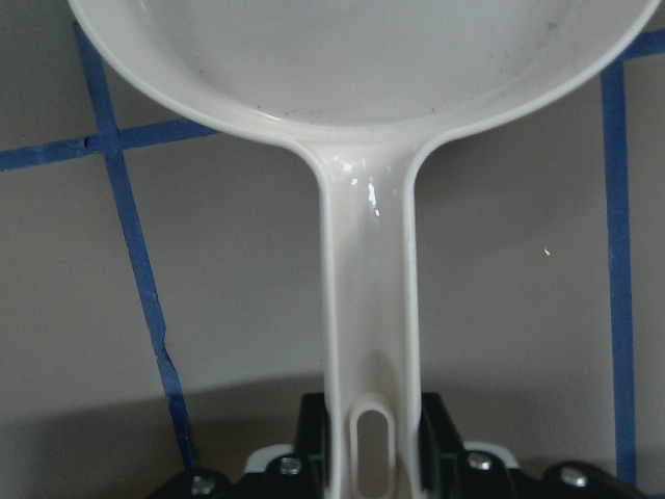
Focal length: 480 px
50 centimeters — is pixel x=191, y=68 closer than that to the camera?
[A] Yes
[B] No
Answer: [A]
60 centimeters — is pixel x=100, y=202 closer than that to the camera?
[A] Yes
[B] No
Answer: [A]
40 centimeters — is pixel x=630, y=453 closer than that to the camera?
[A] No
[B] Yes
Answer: [B]
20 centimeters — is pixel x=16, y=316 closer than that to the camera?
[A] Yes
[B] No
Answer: [B]
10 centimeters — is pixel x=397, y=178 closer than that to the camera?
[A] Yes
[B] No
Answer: [B]
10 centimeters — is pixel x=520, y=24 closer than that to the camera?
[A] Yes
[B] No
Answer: [B]
